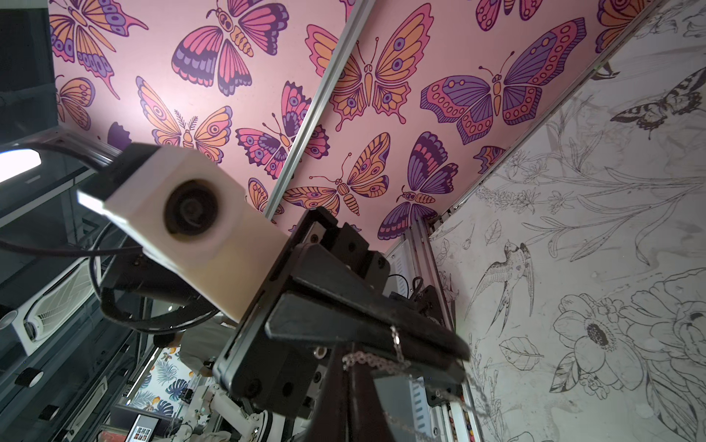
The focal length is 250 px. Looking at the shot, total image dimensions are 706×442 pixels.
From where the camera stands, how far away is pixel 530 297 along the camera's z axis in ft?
1.179

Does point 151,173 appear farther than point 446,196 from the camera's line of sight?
No

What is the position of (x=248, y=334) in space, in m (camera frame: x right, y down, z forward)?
(-0.043, 0.048, 0.107)

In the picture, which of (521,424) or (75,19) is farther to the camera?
(75,19)

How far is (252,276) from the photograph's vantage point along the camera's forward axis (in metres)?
0.120

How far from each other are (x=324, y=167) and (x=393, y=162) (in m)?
0.177

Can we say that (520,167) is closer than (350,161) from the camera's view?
Yes

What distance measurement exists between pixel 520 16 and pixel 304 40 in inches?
15.71

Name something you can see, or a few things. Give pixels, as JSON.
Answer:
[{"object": "necklace", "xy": [372, 361]}]

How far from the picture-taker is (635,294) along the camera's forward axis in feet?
0.876

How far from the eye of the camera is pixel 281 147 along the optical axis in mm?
625

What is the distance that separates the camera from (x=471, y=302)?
17.52 inches

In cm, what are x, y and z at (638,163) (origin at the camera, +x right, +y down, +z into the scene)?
(36.7, -6.2, 31.2)

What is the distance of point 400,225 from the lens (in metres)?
0.737

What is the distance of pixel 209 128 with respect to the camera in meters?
0.614

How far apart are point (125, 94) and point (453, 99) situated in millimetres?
756

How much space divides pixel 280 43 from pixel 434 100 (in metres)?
0.337

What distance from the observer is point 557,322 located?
31.8 centimetres
